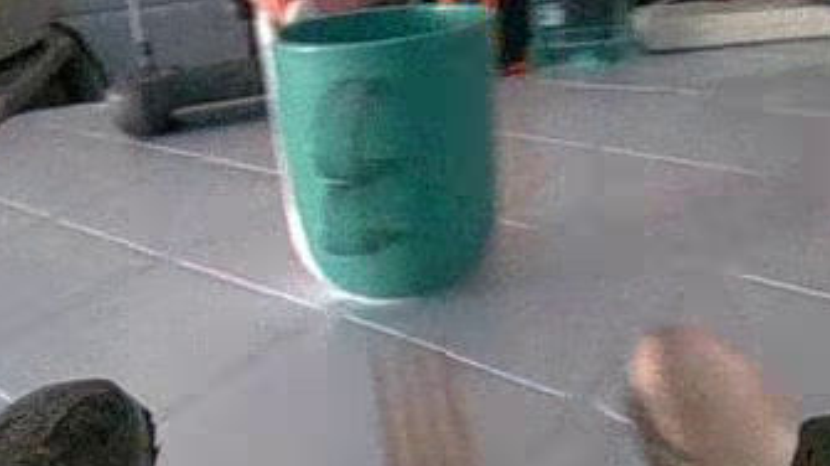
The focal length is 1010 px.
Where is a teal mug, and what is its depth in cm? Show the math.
Position in the image: (380, 90)
Edge pixels: (286, 159), (494, 147)
Size in the image = √((494 - 286)² + (159 - 147)²) = 208 px
Physical size ≈ 6.9 cm
Distance from the camera = focal length · physical size / size in the image = 1010 · 6.9 / 208 = 33.5 cm
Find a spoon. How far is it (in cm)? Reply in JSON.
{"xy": [717, 432], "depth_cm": 24.3}
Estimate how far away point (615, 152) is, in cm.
48.5
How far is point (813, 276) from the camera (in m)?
0.34
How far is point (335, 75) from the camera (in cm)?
30.7
